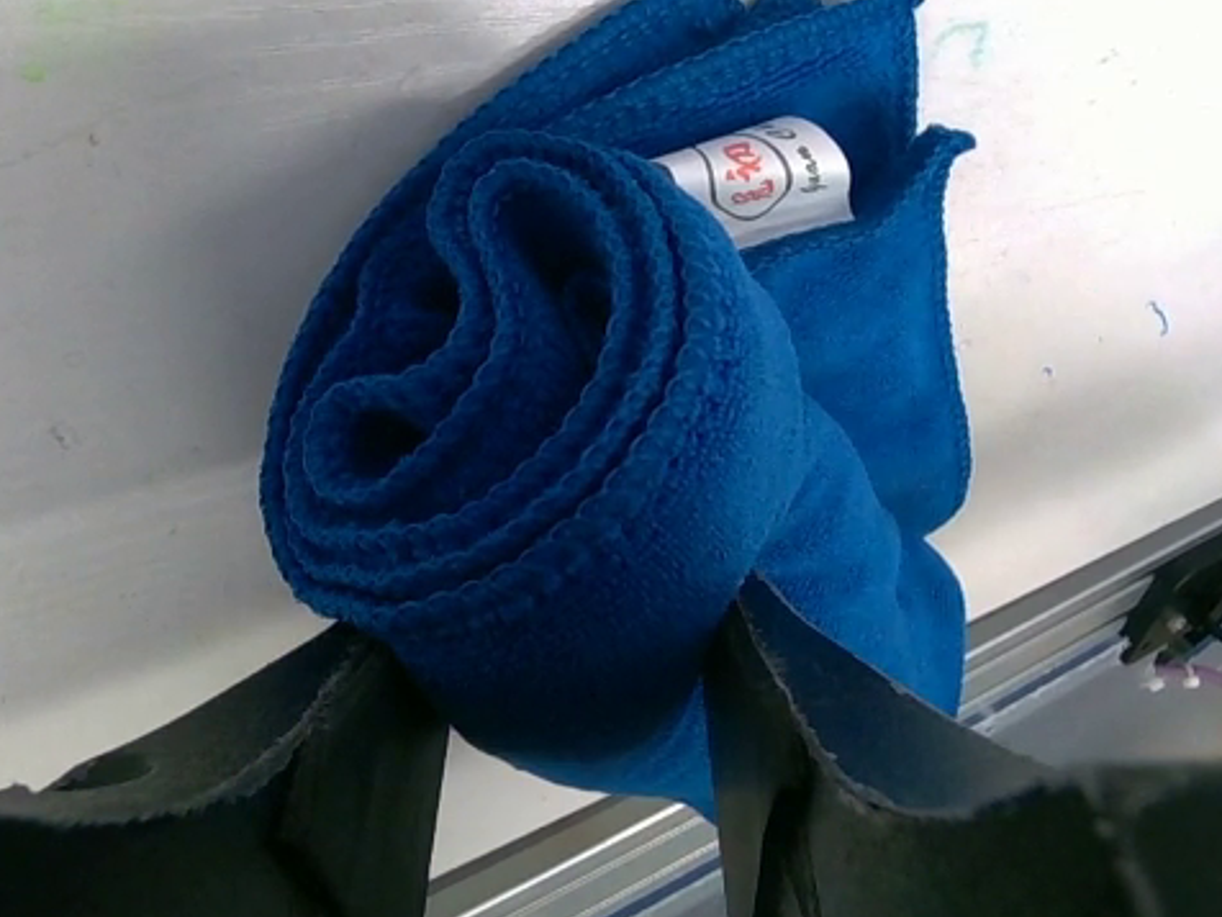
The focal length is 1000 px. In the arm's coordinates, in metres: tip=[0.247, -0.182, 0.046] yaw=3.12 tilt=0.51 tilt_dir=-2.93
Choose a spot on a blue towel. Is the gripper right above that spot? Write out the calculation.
Blue towel: pixel (560, 412)
Where the gripper would land: (487, 401)
Gap right in the image ≈ -0.008 m (measured parallel to the ground, though from here the point appears right of the landing spot)
Gap up in the image ≈ 0.042 m
Image right, in the arm's axes = (cos(yaw), sin(yaw)) = (cos(3.12), sin(3.12)) = (-1.000, 0.022)
Image up, in the arm's axes = (-sin(yaw), cos(yaw)) = (-0.022, -1.000)
Move = gap right · image right + gap up · image up = -0.008 · (-1.000, 0.022) + 0.042 · (-0.022, -1.000) = (0.007, -0.042) m
Goal = tip + move = (0.247, -0.182) + (0.007, -0.042) = (0.254, -0.224) m
Length of the move = √(0.007² + (-0.042)²) = 0.043 m
Lined up (within 0.02 m)? 0.043 ≥ 0.02, so no
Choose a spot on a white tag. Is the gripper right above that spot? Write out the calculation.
White tag: pixel (771, 181)
Where the gripper would land: (487, 401)
Gap right in the image ≈ 0.036 m
Gap up in the image ≈ 0.046 m
Image right, in the arm's axes = (cos(yaw), sin(yaw)) = (cos(3.12), sin(3.12)) = (-1.000, 0.022)
Image up, in the arm's axes = (-sin(yaw), cos(yaw)) = (-0.022, -1.000)
Move = gap right · image right + gap up · image up = 0.036 · (-1.000, 0.022) + 0.046 · (-0.022, -1.000) = (-0.037, -0.045) m
Goal = tip + move = (0.247, -0.182) + (-0.037, -0.045) = (0.210, -0.227) m
Length of the move = √((-0.037)² + (-0.045)²) = 0.058 m
Lined up (within 0.02 m)? 0.058 ≥ 0.02, so no
